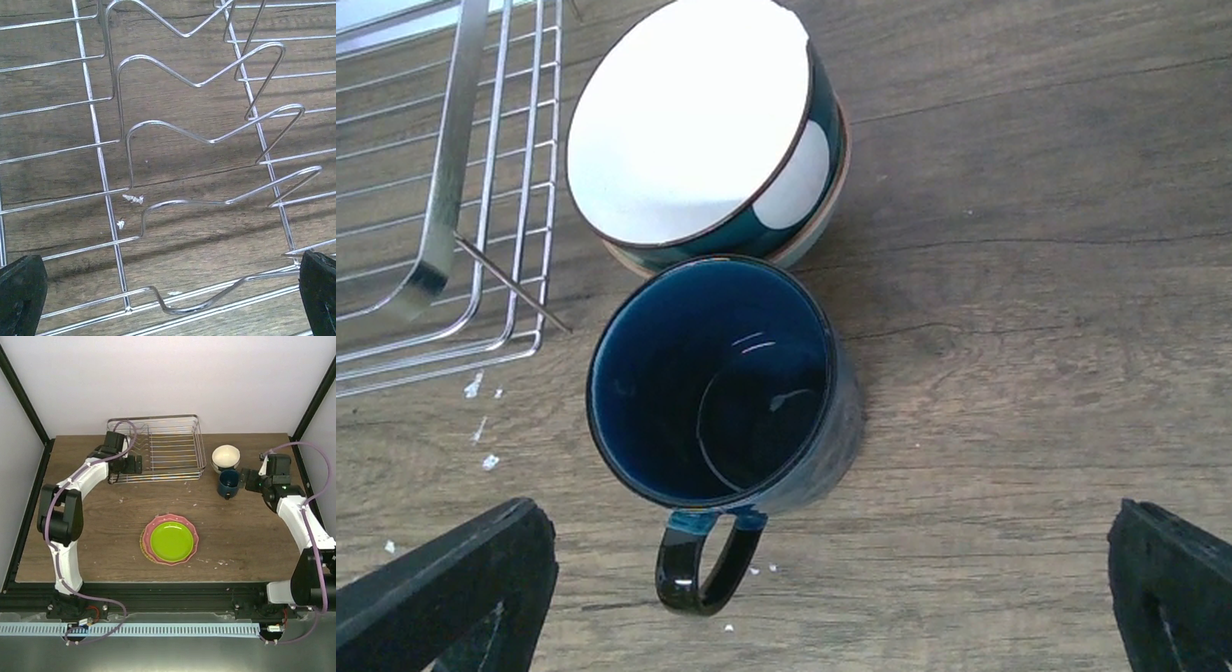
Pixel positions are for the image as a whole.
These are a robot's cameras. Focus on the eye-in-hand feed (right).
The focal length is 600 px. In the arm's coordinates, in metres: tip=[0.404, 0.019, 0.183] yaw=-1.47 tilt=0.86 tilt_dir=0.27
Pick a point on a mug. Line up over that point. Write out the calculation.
Mug: at (718, 383)
Spot straight below the gripper: (909, 562)
Offset right in the image ≈ -0.084 m
Offset up in the image ≈ 0.077 m
Image right, in the arm's axes = (cos(yaw), sin(yaw)) = (cos(-1.47), sin(-1.47)) = (0.101, -0.995)
Image up, in the arm's axes = (-sin(yaw), cos(yaw)) = (0.995, 0.101)
Move = offset right × image right + offset up × image up = -0.084 × (0.101, -0.995) + 0.077 × (0.995, 0.101) = (0.068, 0.091) m
Goal = tip + move = (0.404, 0.019) + (0.068, 0.091) = (0.472, 0.110) m
Length of the move = √(0.068² + 0.091²) = 0.114 m
Lined up already (within 0.02 m)? 0.114 ≥ 0.02, so no
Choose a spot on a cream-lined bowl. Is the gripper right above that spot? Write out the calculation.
Cream-lined bowl: at (697, 125)
Spot straight below the gripper: (909, 562)
Offset right in the image ≈ -0.069 m
Offset up in the image ≈ 0.160 m
Image right, in the arm's axes = (cos(yaw), sin(yaw)) = (cos(-1.47), sin(-1.47)) = (0.101, -0.995)
Image up, in the arm's axes = (-sin(yaw), cos(yaw)) = (0.995, 0.101)
Move = offset right × image right + offset up × image up = -0.069 × (0.101, -0.995) + 0.160 × (0.995, 0.101) = (0.152, 0.085) m
Goal = tip + move = (0.404, 0.019) + (0.152, 0.085) = (0.556, 0.104) m
Length of the move = √(0.152² + 0.085²) = 0.174 m
Lined up (within 0.02 m)? 0.174 ≥ 0.02, so no
